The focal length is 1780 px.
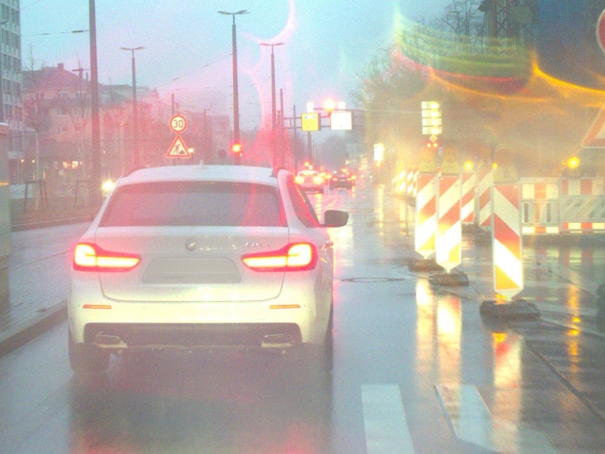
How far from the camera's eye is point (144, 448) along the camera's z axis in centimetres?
1110

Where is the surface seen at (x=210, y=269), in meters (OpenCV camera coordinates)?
(-0.58, 0.27, 11.21)

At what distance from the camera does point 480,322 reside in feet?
55.9

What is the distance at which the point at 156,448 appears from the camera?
437 inches

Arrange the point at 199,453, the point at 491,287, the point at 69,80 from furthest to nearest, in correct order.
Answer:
the point at 491,287
the point at 69,80
the point at 199,453

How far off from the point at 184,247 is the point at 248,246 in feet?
1.31

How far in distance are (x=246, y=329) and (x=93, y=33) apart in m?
5.62

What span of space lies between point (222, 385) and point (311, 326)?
0.67m

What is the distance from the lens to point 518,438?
56.0 feet

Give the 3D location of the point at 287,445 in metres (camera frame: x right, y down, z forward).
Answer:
(-0.09, 1.34, 11.00)

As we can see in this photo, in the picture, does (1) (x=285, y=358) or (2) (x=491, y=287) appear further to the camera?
(2) (x=491, y=287)

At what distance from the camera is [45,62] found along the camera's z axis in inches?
628

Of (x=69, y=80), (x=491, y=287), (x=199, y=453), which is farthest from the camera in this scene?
(x=491, y=287)

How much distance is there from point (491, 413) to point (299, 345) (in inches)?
246

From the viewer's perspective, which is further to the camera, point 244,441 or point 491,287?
point 491,287

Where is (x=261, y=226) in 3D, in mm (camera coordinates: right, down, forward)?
(-256, -4, 11162)

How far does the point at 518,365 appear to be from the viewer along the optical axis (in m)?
16.9

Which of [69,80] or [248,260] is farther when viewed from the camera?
[69,80]

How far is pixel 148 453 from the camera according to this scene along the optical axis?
1109cm

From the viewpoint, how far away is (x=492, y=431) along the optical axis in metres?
16.9

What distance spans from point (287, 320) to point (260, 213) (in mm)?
688

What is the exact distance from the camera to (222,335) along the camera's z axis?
439 inches

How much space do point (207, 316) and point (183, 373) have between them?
39 centimetres
